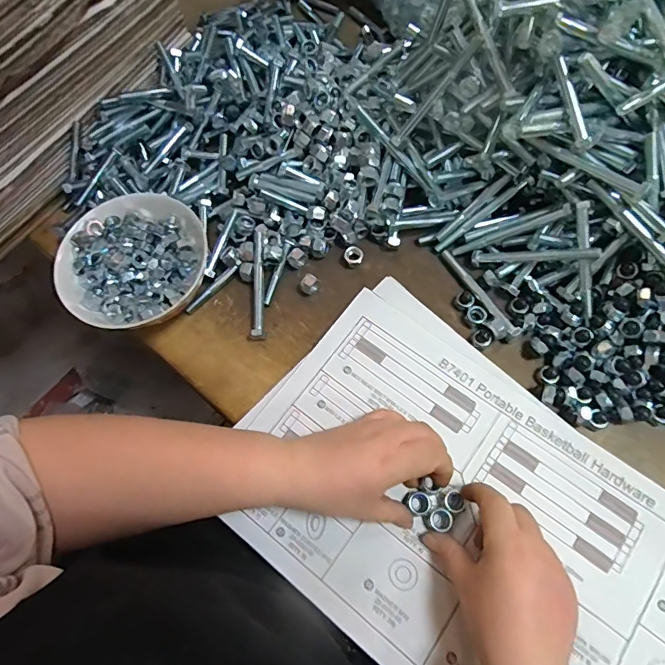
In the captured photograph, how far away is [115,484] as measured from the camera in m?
0.277

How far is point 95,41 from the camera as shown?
45.0 centimetres

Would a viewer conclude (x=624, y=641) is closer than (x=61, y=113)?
Yes

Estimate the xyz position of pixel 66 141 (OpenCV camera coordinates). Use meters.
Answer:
(-0.271, -0.195, 0.466)

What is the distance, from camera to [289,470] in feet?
0.978

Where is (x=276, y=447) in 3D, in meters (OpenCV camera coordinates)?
(-0.038, 0.078, 0.312)

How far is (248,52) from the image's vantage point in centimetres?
49.4

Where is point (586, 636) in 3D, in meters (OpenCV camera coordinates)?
(0.176, 0.210, 0.316)

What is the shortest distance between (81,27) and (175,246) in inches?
8.99

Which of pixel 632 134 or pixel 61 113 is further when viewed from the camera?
pixel 61 113

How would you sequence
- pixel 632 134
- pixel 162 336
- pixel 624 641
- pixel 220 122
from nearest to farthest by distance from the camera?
pixel 624 641
pixel 632 134
pixel 162 336
pixel 220 122

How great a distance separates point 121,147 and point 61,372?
2.257 ft

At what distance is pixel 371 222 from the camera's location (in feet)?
1.433

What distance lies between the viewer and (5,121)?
42.0cm

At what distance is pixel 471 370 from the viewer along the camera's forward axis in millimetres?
391

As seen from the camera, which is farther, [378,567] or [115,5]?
[115,5]

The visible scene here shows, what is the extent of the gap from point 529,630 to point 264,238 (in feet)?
1.191

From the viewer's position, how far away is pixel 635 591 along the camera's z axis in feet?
1.062

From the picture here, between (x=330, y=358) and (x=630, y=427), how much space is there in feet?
0.822

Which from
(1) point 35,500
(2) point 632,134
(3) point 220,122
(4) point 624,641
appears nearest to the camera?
(1) point 35,500

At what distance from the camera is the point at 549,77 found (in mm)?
358

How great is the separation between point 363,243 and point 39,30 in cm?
34.5

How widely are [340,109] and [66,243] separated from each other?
285 millimetres
